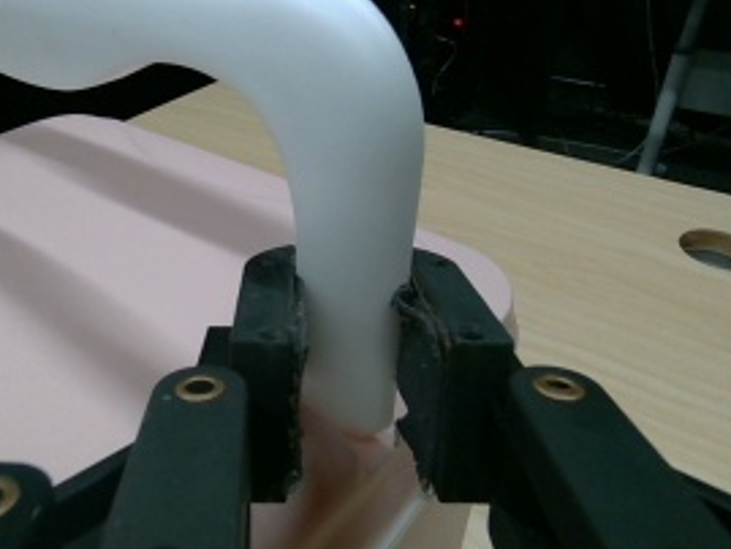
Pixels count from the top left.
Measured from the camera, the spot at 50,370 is 11.0 centimeters away.
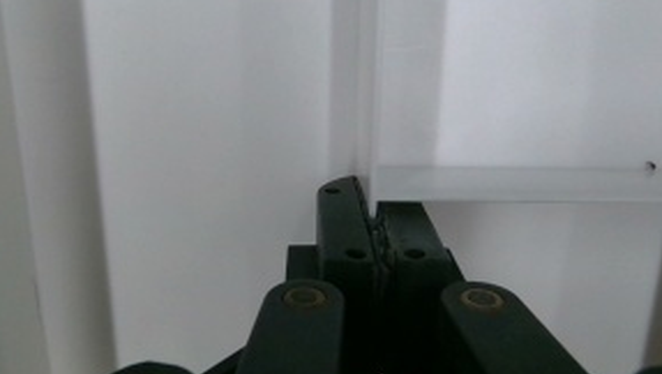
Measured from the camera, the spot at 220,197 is 18.3 centimeters away.
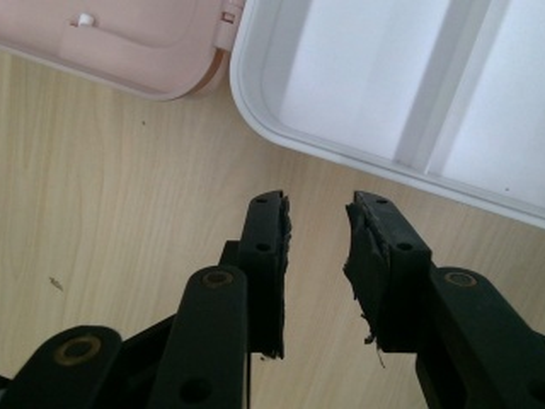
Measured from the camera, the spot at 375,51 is 14.8 centimeters away.
